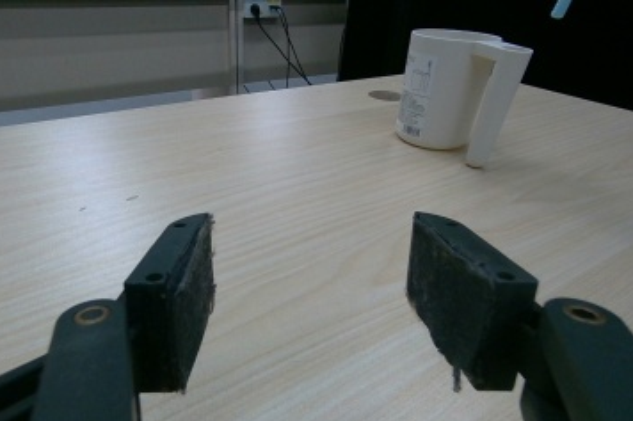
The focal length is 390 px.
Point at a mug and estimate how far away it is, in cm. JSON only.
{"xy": [464, 66], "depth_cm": 31.6}
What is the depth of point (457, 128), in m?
0.349
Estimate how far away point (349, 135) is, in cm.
39.0
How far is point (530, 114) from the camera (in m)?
0.471
